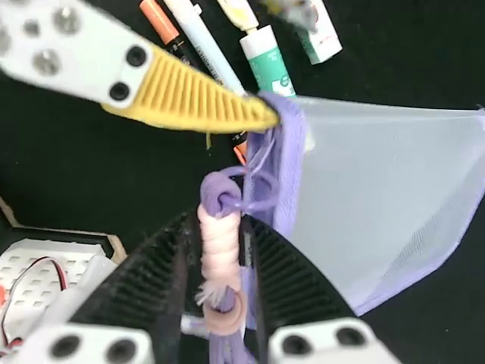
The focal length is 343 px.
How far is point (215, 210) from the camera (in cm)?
11.3
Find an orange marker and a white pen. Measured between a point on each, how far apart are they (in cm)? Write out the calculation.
Orange marker: pixel (163, 26), depth ≈ 20.3 cm
White pen: pixel (196, 41), depth ≈ 20.8 cm
Difference across the image ≈ 2.0 cm
Depth difference = 20.8 - 20.3 = 0.5 cm
Distance = √(difference across the image² + depth difference²) = √(2.0² + 0.5²) = 2.1 cm
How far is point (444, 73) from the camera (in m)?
0.254
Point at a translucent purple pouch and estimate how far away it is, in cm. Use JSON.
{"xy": [378, 183], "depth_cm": 25.3}
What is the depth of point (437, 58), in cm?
25.0
